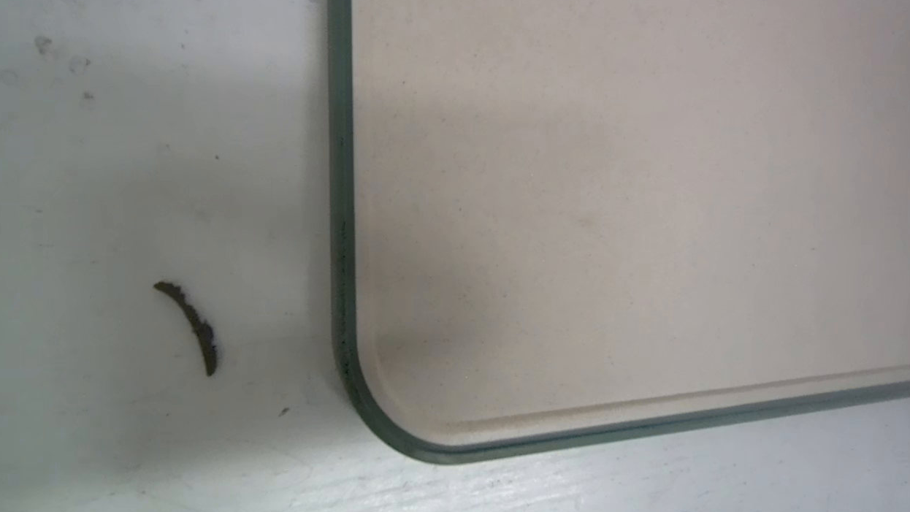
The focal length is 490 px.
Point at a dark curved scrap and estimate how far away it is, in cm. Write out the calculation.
Location: (207, 340)
Endpoints: (167, 281), (217, 363)
Size in pixels = √((217 − 167)² + (363 − 281)²) = 96 px
Physical size ≈ 2.4 cm
Distance from the camera = focal length × physical size ÷ size in pixels = 490 × 2.4 ÷ 96 = 12.2 cm
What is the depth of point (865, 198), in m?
0.196
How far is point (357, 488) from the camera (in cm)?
14.2
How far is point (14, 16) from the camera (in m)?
0.118
